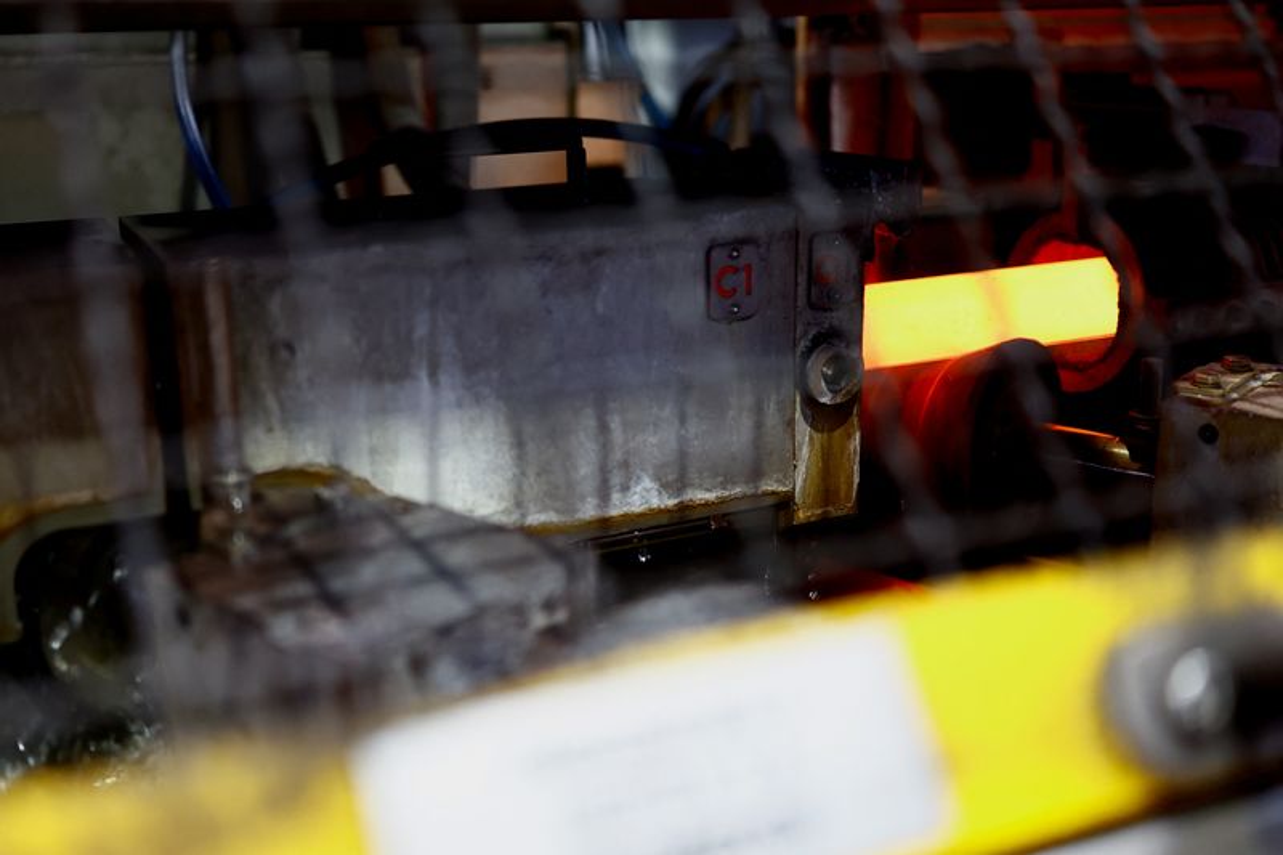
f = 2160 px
Relative to the camera, the worn metal block at (533, 358) sits at a depth of 142 centimetres.
Relative to the camera, the blue cable at (193, 125) sits at a depth of 198 centimetres.
The actual length of the worn metal block at (533, 358) is close to 44 centimetres.
